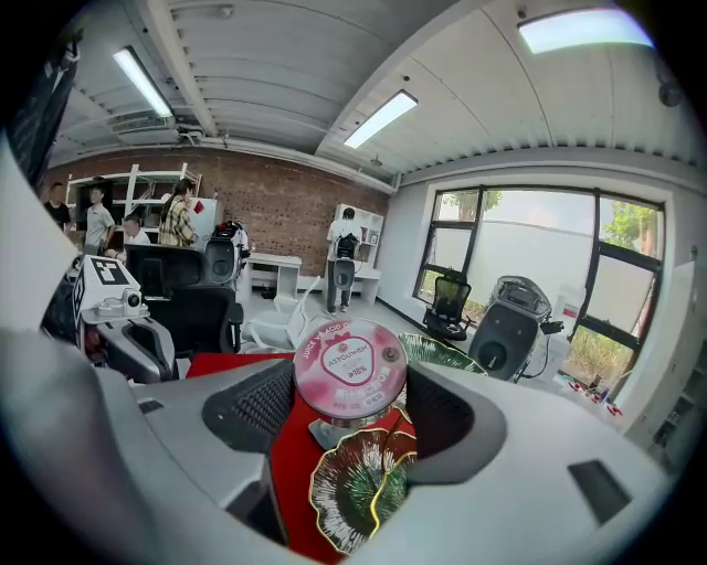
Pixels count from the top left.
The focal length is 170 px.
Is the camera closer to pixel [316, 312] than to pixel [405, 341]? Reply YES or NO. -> NO
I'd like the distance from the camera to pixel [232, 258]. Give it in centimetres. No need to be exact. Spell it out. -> one hundred forty-seven centimetres
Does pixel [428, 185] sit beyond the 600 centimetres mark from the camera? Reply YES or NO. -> NO
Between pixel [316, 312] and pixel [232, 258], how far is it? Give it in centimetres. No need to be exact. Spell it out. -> one hundred sixty-two centimetres
